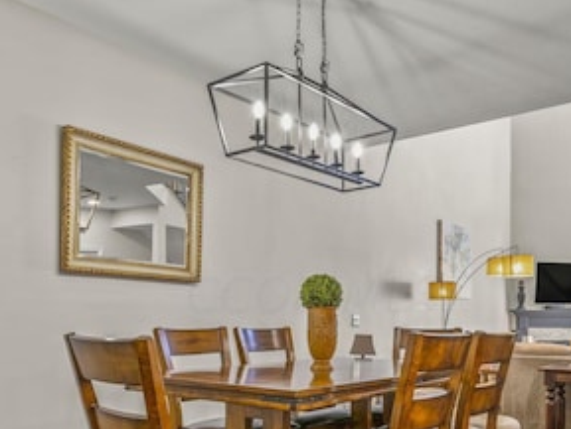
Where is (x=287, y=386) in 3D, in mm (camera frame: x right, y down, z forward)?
(8, 519, 1690)

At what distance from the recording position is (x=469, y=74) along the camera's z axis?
137 inches

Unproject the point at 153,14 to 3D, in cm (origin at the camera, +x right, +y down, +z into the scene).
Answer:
(-62, -92, 295)

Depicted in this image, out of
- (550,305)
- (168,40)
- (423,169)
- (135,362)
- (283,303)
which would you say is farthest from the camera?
(550,305)

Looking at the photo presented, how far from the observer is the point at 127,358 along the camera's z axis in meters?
1.36

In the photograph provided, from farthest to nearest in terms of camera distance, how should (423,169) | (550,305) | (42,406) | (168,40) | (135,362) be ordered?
(550,305)
(423,169)
(168,40)
(42,406)
(135,362)

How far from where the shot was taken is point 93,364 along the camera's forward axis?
147cm

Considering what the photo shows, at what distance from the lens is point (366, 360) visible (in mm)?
2692

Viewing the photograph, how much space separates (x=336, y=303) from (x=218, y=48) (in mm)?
1638

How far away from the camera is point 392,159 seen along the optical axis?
5.51 meters

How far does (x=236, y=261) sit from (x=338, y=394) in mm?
2090

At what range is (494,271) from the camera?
6611mm

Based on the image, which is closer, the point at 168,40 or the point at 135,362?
the point at 135,362

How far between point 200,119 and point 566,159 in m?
7.01

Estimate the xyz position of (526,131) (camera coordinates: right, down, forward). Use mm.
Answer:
(3772, -1244, 9165)

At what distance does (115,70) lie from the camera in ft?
10.5

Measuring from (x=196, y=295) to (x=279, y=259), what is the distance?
31.9 inches

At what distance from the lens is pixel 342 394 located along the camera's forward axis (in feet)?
5.62

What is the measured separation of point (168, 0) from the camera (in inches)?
111

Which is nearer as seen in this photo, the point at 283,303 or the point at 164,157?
the point at 164,157

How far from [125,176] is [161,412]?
1.99 metres

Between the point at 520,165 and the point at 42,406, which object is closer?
the point at 42,406

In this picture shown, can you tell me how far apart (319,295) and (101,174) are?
1.36 metres
